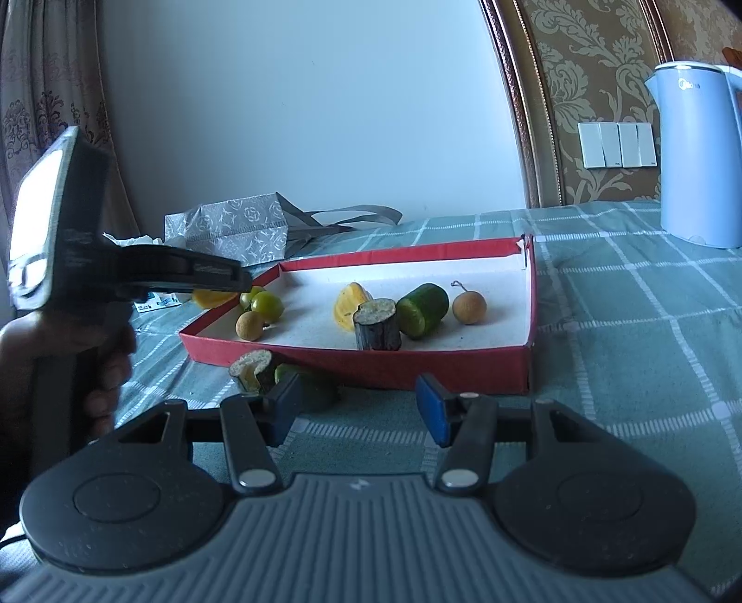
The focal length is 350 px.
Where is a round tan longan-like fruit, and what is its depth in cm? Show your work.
Location: (470, 309)
Endpoints: (451, 302), (486, 302)
Size in pixels = 486 − 451 = 35 px
Physical size ≈ 2.8 cm
Distance from the camera = focal length × physical size / size in pixels = 350 × 2.8 / 35 = 28.0 cm
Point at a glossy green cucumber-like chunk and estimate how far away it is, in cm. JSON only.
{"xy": [423, 310], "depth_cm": 25.7}
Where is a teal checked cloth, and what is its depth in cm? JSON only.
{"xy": [649, 334], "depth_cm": 18.3}
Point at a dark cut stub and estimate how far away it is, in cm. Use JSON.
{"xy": [253, 369], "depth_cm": 22.7}
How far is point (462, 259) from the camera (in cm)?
34.8
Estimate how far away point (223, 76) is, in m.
0.757
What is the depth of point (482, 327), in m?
0.255
